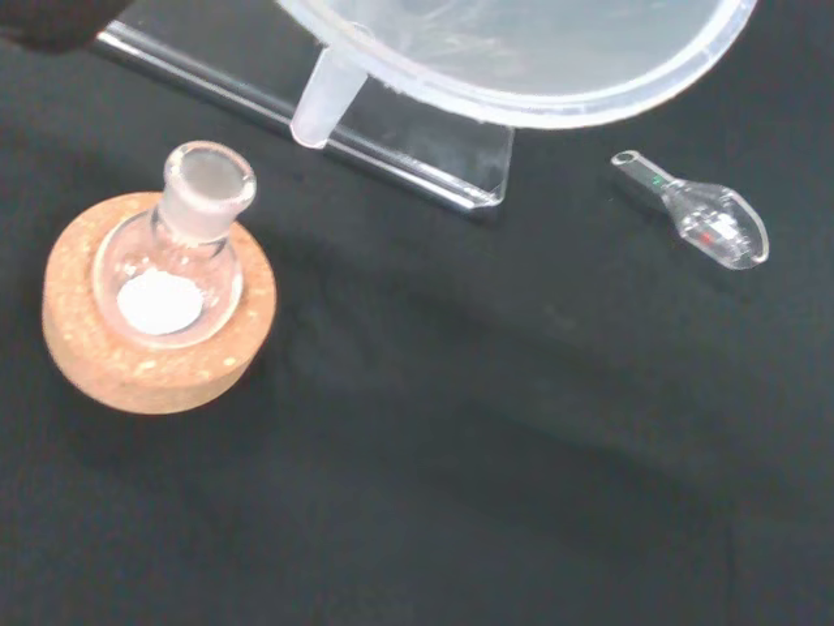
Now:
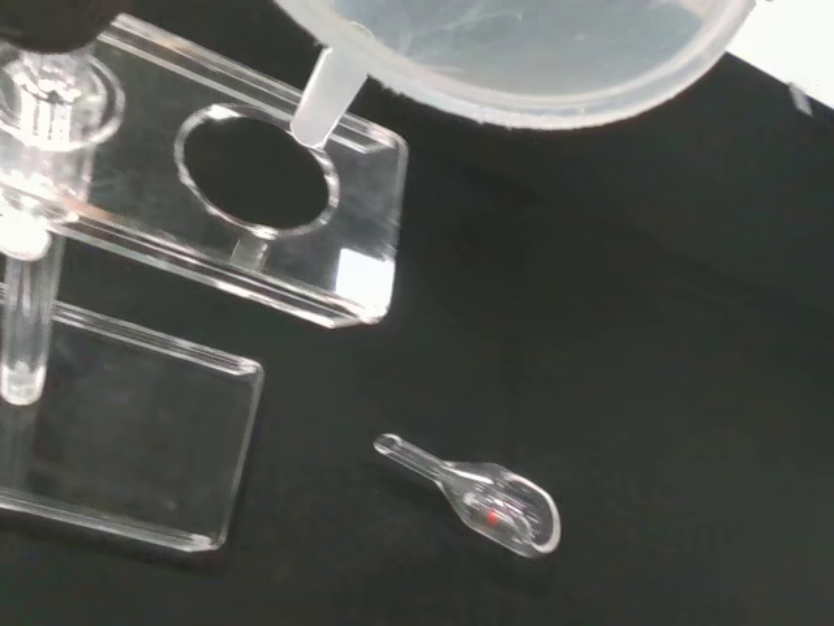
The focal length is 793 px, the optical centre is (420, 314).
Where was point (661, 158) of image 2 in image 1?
out of view
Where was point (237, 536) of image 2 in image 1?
[507, 207]
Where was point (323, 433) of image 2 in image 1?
[566, 146]
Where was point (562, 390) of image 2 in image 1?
[759, 156]
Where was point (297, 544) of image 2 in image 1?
[553, 221]
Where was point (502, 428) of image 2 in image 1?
[711, 173]
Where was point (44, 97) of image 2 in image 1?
out of view
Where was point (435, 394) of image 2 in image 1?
[654, 136]
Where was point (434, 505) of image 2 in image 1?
[658, 217]
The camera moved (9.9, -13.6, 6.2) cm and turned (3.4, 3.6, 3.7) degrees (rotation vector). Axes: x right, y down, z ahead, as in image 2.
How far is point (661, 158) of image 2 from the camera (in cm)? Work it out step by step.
In image 1: out of view, so can't triangulate
Depth by eye ~ 69.5 cm
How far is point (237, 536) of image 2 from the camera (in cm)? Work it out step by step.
In image 1: (507, 207)
Lens distortion: small
Corrected for the turn = (507, 207) rotated by (-3.4, -3.6, -3.7) degrees = (451, 251)
Shift in y = 251 - 536 = -285 px
Pixels from centre = 251 - 314 = -63 px
Depth = (focal length * move down - pixels from centre * move ahead) / shift = (793 * (-13.6) - (-63) * 6.2) / (-285) = (-10784.8 - (-390.6)) / (-285) = -10394.2 / (-285) = 36.5 cm
